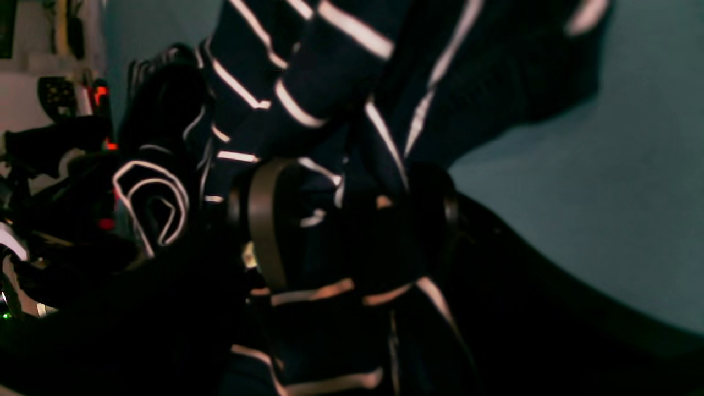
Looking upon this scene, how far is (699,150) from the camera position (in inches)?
2.61

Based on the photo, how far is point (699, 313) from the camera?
70 mm

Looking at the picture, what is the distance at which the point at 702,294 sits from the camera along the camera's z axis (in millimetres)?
69
